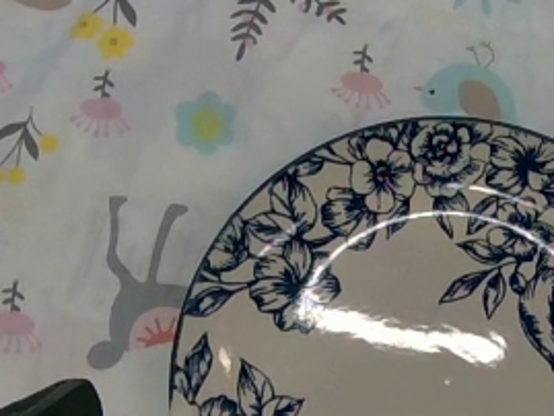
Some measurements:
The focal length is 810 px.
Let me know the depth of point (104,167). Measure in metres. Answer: 0.352 m
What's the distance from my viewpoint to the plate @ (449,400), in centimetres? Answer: 31.3 cm
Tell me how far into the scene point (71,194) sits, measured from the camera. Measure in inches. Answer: 13.8 in
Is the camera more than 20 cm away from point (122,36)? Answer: yes
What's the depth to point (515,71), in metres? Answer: 0.351 m
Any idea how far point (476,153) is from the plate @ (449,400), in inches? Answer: 4.0 in
